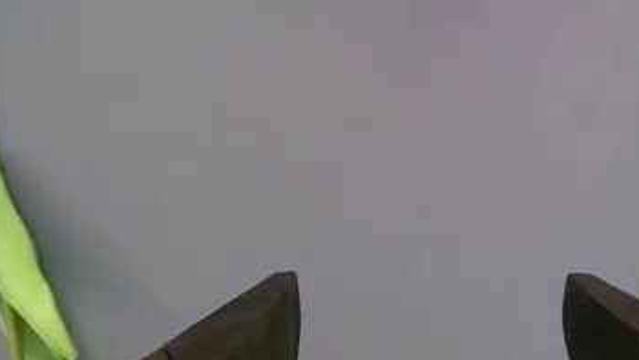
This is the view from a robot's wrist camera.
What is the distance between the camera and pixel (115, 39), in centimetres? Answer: 27 cm
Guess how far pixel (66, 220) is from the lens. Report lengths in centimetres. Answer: 26 cm
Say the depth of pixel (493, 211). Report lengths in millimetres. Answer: 231 mm
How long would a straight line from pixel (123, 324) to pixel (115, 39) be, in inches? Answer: 5 in
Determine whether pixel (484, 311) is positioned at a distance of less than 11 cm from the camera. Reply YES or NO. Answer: NO
